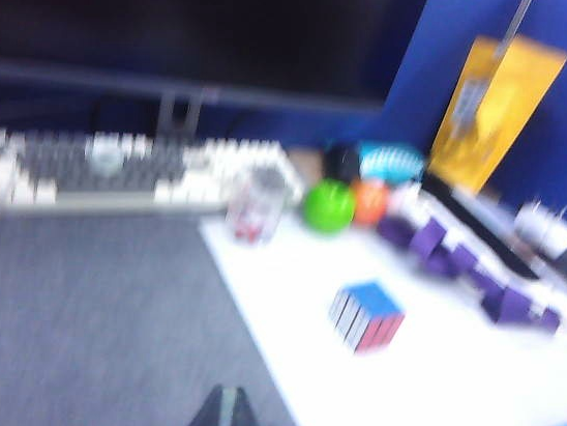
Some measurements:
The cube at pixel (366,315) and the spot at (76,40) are 43.7 cm apart.
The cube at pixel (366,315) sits 50.8 cm from the camera.
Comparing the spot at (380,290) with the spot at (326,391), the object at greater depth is the spot at (380,290).
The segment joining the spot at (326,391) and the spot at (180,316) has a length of 16.6 cm.
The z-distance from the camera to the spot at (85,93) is 69.4 cm.
